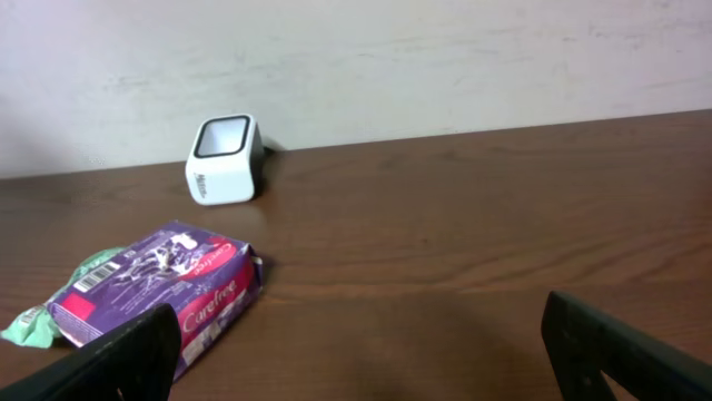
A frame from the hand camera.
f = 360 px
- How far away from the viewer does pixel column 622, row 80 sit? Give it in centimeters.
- 52.9 cm
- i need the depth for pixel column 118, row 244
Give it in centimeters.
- 44.4 cm
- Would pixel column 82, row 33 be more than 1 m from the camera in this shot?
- no
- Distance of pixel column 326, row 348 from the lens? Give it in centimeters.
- 28.3 cm
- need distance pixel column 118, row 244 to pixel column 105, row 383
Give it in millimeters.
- 450 mm
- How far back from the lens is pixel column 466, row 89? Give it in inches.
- 21.6 in
